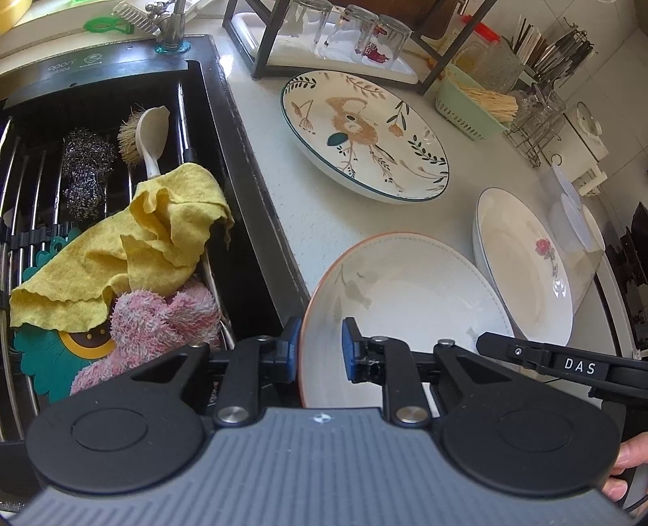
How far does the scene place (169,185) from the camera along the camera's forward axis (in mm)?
221

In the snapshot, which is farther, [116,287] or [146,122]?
[146,122]

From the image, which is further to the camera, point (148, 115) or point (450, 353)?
point (148, 115)

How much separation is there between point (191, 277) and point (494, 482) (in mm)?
226

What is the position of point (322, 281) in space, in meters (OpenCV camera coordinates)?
(-0.001, 0.015, 0.167)

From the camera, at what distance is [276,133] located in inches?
10.09

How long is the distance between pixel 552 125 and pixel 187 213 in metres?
0.877

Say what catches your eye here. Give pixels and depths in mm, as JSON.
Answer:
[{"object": "leaf plate", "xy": [405, 300], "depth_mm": 210}, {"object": "flower plate", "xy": [365, 130], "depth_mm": 297}, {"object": "counter", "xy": [308, 211], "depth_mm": 230}, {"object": "sink", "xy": [227, 121], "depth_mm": 241}]

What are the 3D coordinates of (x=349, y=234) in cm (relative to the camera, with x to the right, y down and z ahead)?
(2.0, -1.6, 23.5)

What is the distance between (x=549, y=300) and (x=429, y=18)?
45.2 centimetres

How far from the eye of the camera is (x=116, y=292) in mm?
181

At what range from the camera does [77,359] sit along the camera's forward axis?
0.567 ft

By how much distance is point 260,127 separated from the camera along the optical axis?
0.252m

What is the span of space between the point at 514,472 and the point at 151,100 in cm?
37.0

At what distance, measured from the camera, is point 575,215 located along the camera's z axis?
1.462ft

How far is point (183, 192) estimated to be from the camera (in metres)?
0.212

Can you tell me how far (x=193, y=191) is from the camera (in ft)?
0.685

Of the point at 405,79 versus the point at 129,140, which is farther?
the point at 405,79
